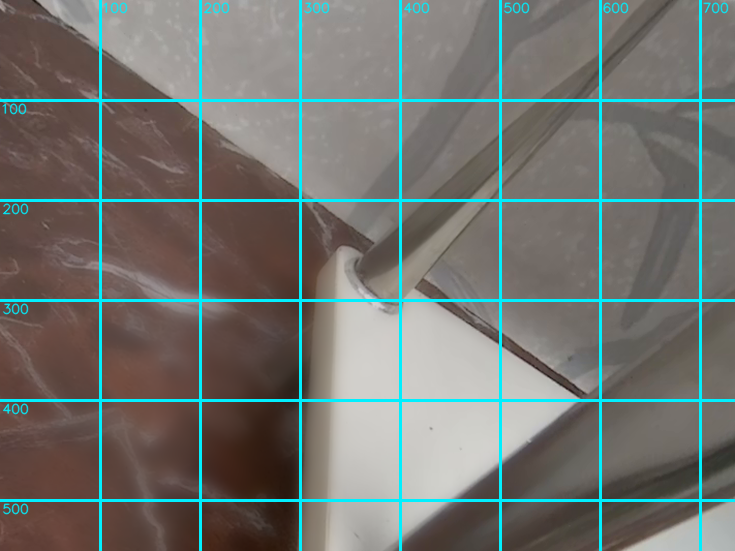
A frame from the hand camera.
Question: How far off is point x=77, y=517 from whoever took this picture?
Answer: Approx. 22.2 centimeters.

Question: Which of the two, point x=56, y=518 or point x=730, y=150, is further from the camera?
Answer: Point x=730, y=150.

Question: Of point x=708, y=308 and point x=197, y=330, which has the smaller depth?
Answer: Point x=708, y=308.

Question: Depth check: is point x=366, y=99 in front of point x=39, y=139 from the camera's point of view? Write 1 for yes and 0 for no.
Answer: 0

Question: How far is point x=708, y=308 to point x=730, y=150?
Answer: Approx. 43.9 centimeters.

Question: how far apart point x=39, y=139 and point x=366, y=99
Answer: Approx. 24.6 centimeters.

